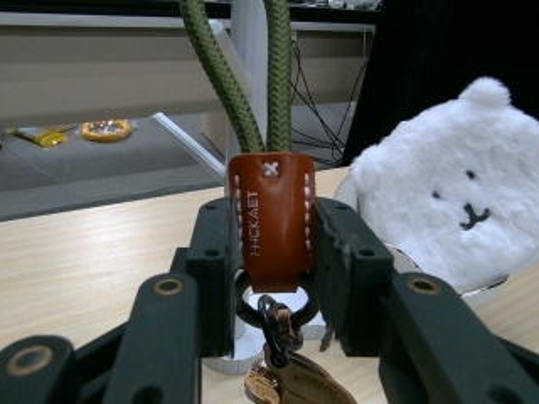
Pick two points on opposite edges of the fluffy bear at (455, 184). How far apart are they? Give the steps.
Physical size ≈ 12.6 cm
Endpoints: (406, 120), (520, 268)
Size in the image = sqrt((520 - 406)^2 + (268 - 120)^2) = 187 px
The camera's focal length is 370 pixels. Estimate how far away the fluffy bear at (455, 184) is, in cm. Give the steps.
Depth = focal length * physical size / size in the image = 370 * 12.6 / 187 = 24.9 cm
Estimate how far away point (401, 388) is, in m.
0.07
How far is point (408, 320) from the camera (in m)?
0.06
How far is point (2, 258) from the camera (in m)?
0.33
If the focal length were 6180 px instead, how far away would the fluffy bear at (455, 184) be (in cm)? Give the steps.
Depth = focal length * physical size / size in the image = 6180 * 12.6 / 187 = 416.4 cm
